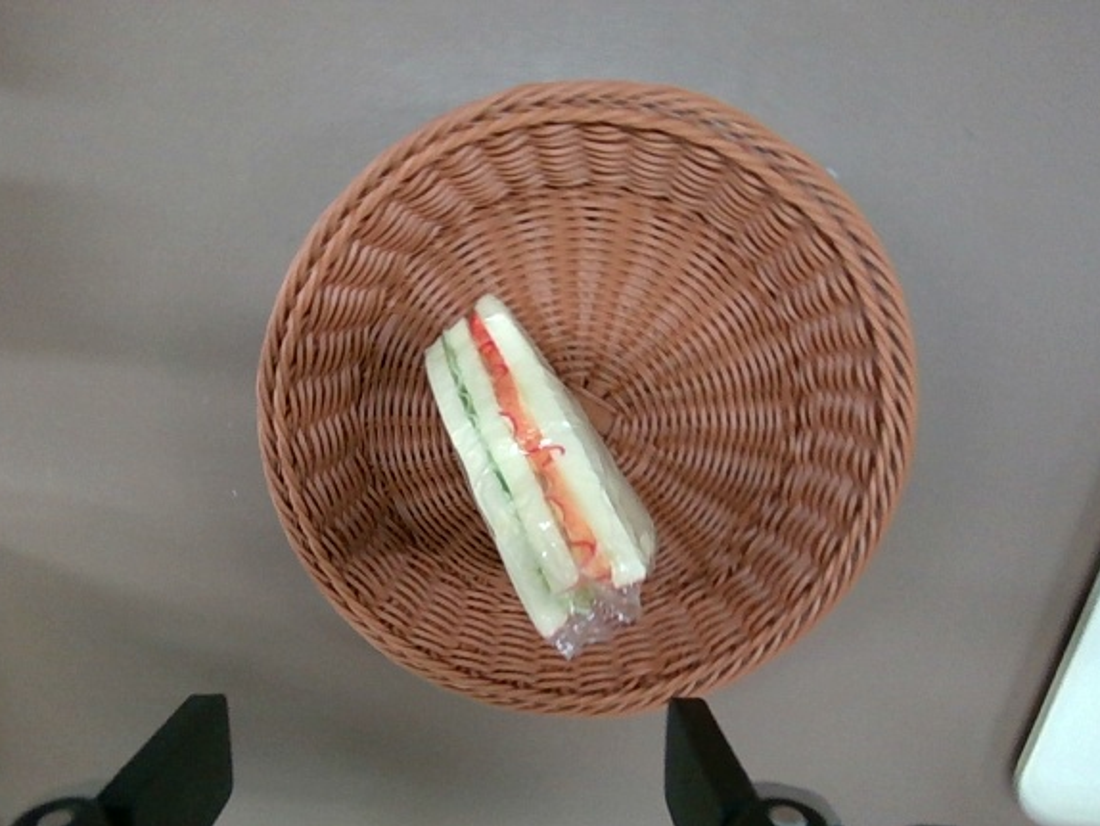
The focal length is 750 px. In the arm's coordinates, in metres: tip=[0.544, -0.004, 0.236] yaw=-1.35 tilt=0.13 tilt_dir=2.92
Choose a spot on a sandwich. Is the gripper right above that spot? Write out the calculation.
Sandwich: pixel (533, 460)
Spot straight below the gripper: (496, 498)
Error right in the image ≈ 0.015 m
Error up in the image ≈ 0.015 m
Image right, in the arm's axes = (cos(yaw), sin(yaw)) = (cos(-1.35), sin(-1.35)) = (0.219, -0.976)
Image up, in the arm's axes = (-sin(yaw), cos(yaw)) = (0.976, 0.219)
Move = error right × image right + error up × image up = 0.015 × (0.219, -0.976) + 0.015 × (0.976, 0.219) = (0.018, -0.011) m
Goal = tip + move = (0.544, -0.004) + (0.018, -0.011) = (0.562, -0.015) m
Distance to move = √(0.018² + (-0.011)²) = 0.021 m
Lined up (within 0.02 m)? 0.021 ≥ 0.02, so no
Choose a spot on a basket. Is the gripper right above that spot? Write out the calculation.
Basket: pixel (771, 345)
Spot straight below the gripper: (496, 498)
Error right in the image ≈ 0.127 m
Error up in the image ≈ 0.051 m
Image right, in the arm's axes = (cos(yaw), sin(yaw)) = (cos(-1.35), sin(-1.35)) = (0.219, -0.976)
Image up, in the arm's axes = (-sin(yaw), cos(yaw)) = (0.976, 0.219)
Move = error right × image right + error up × image up = 0.127 × (0.219, -0.976) + 0.051 × (0.976, 0.219) = (0.078, -0.113) m
Goal = tip + move = (0.544, -0.004) + (0.078, -0.113) = (0.622, -0.117) m
Distance to move = √(0.078² + (-0.113)²) = 0.137 m
Lined up (within 0.02 m)? 0.137 ≥ 0.02, so no
